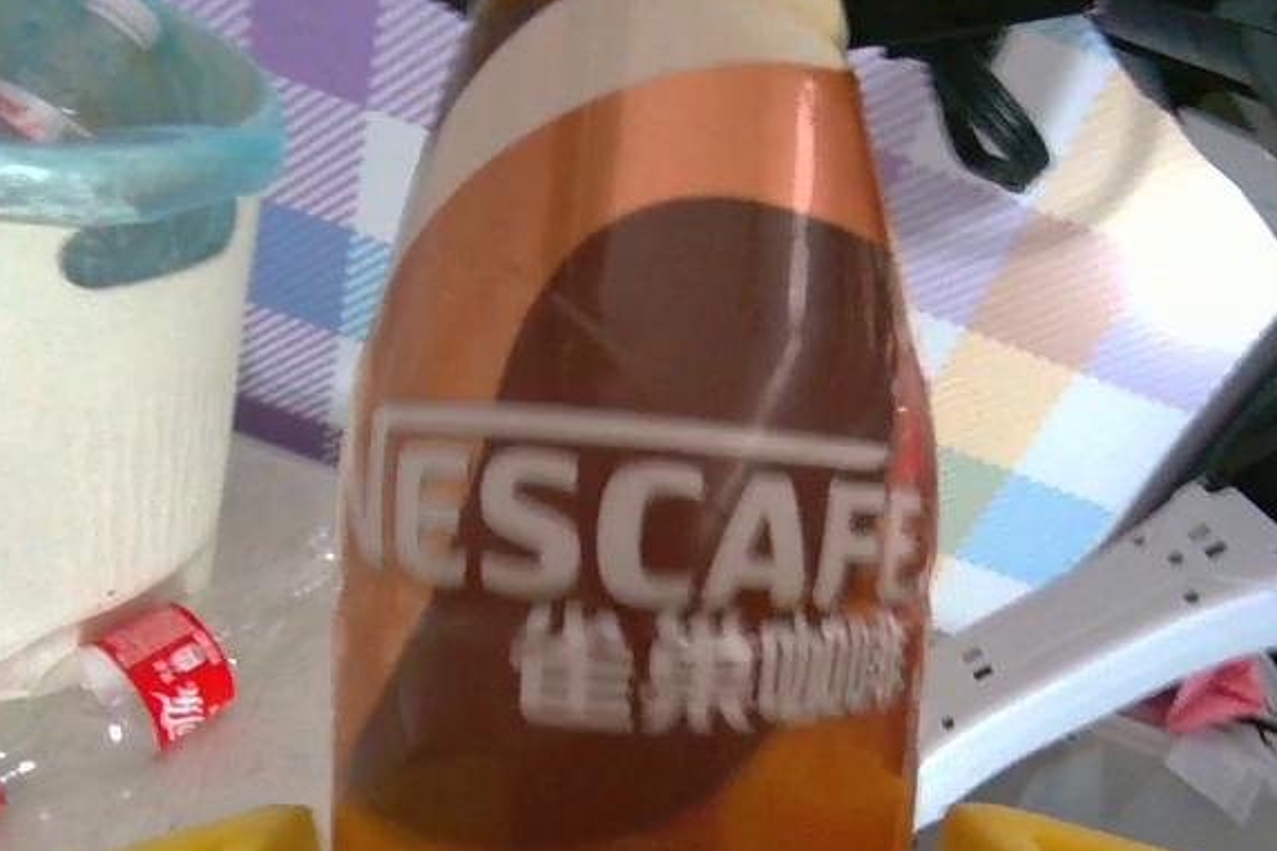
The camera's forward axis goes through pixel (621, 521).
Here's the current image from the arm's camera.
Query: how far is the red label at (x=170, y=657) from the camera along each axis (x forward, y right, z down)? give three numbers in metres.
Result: (0.441, -0.228, 0.069)
